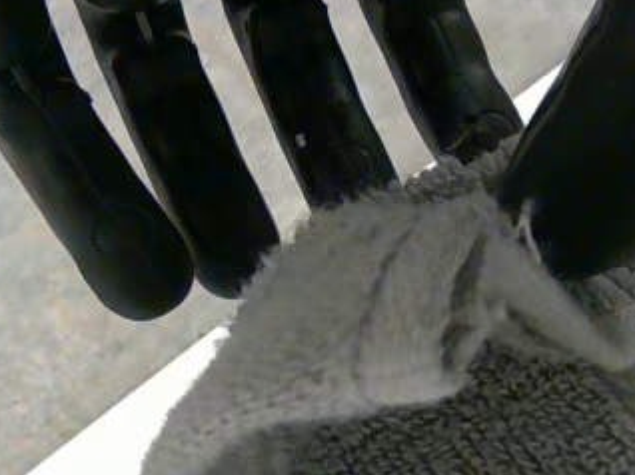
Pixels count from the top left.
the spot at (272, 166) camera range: 21in
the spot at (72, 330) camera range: 20in
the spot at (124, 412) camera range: 19in
